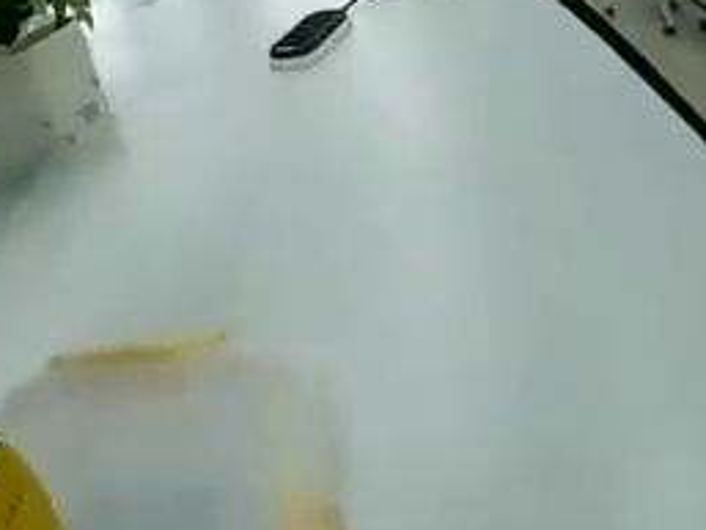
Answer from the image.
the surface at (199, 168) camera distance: 39.3 cm.
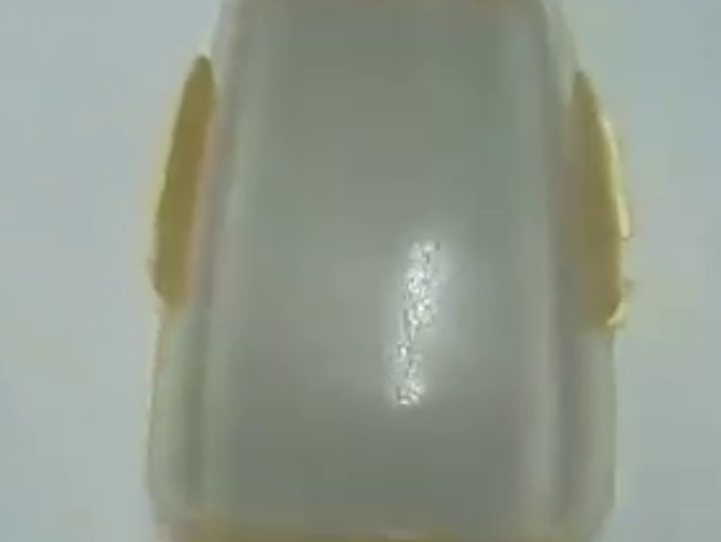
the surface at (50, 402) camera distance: 13.3 cm.
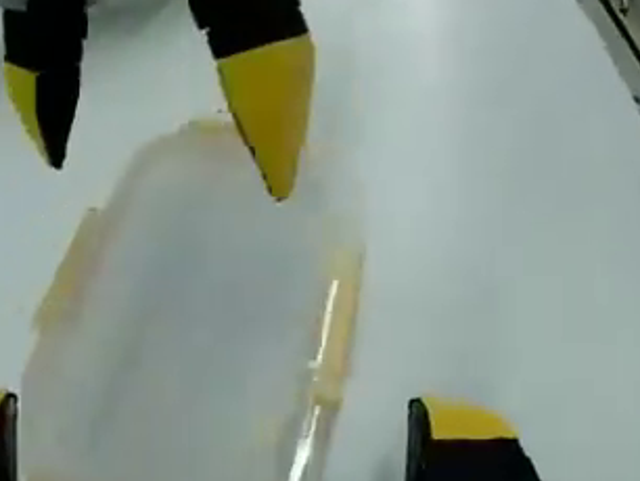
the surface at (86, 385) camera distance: 20.1 cm.
